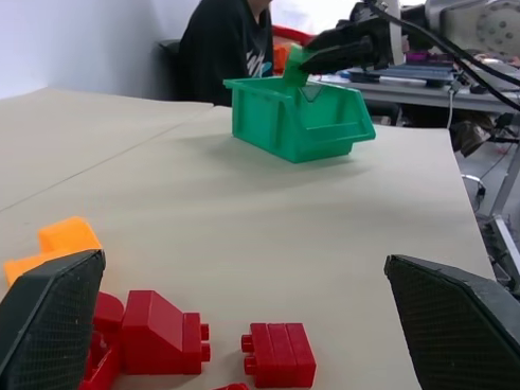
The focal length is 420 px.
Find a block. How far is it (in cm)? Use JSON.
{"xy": [297, 65], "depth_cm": 51.6}
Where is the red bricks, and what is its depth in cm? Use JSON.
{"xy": [281, 354], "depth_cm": 19.8}
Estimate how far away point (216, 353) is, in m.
0.222
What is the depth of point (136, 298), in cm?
20.9
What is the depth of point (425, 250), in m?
0.326
